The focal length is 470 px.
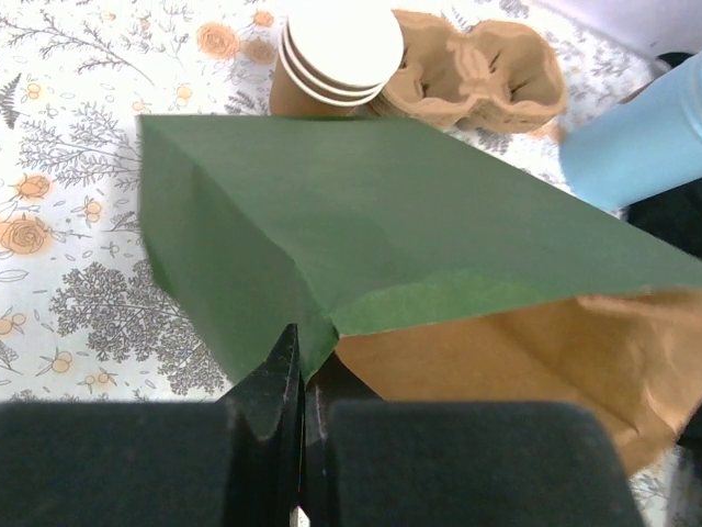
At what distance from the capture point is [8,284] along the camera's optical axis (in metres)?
0.32

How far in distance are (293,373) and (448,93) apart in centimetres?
41.1

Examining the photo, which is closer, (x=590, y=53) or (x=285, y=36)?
(x=285, y=36)

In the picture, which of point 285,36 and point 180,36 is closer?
point 285,36

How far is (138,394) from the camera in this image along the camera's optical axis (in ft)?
1.09

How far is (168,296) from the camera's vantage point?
354 mm

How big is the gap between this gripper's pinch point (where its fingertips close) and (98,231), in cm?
27.4

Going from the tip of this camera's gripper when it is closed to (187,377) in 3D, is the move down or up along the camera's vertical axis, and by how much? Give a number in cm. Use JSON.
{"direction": "down", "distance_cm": 6.6}

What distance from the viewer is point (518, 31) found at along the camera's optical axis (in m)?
0.49

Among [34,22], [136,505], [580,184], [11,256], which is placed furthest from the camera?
[580,184]

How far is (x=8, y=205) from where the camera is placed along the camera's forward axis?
1.076ft

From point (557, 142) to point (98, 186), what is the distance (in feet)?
1.63

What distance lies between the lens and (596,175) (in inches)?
21.19

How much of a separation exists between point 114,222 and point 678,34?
2.466 feet

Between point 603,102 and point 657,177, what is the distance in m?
0.17

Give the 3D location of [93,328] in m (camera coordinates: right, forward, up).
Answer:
(-0.190, 0.331, -0.048)

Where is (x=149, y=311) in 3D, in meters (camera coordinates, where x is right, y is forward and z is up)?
(-0.155, 0.350, -0.037)

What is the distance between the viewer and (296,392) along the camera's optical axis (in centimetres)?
9.4

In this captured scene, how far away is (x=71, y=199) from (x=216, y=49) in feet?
0.63

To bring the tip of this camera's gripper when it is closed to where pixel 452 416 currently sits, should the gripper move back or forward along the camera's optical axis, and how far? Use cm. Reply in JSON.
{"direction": "back", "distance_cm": 11.3}

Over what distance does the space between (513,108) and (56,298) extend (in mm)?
424

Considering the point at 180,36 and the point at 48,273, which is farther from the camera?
the point at 180,36

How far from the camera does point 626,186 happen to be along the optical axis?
0.53 m

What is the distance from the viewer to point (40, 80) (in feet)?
1.18

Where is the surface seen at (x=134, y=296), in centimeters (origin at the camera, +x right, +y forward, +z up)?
(-16.6, 34.8, -2.6)

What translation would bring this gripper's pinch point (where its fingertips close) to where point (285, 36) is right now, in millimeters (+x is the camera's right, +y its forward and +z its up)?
(-33, 184, 181)

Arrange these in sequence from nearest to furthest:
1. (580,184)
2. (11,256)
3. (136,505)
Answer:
(136,505)
(11,256)
(580,184)
